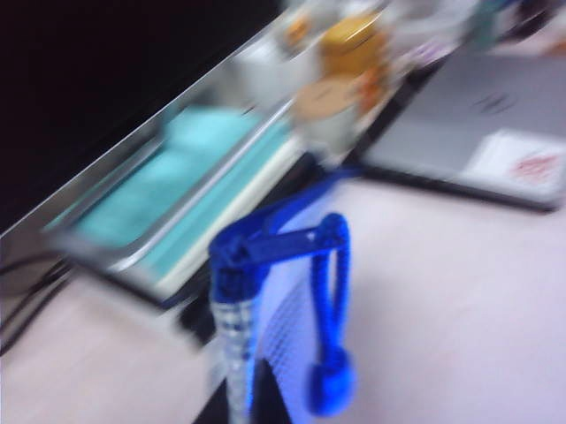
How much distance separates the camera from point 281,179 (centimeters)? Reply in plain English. Roughly 50.5 cm from the viewpoint.
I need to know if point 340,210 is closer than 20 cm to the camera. no
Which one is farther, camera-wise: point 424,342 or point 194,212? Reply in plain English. Point 194,212 is the farther one.
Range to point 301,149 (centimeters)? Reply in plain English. The camera is 53.9 cm from point 301,149.
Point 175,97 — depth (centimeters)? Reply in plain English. Roughly 43.6 cm.
